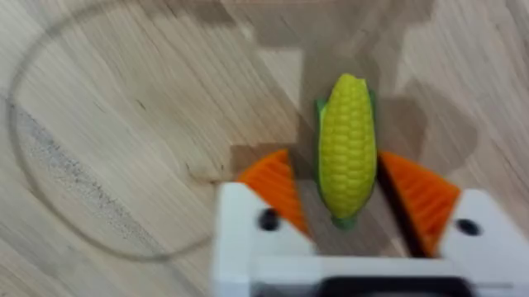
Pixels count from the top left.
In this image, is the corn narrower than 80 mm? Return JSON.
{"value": true}
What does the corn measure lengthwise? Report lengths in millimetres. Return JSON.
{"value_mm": 95}
